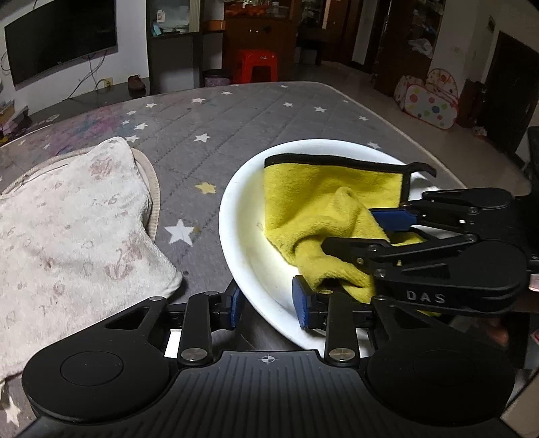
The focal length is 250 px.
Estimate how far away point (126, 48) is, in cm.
144.5
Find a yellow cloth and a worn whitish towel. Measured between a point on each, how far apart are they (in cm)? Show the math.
Yellow cloth: pixel (323, 199), depth ≈ 21.3 cm
Worn whitish towel: pixel (67, 229), depth ≈ 19.4 cm
Offset in the image plane ≈ 25.0 cm
Depth offset = 21.3 - 19.4 = 1.9 cm
Total distance = √(offset in the image plane² + depth offset²) = √(25.0² + 1.9²) = 25.1 cm
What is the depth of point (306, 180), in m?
0.20
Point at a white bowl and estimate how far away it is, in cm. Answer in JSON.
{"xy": [243, 216], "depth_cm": 18.5}
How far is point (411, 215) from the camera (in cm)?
17.4
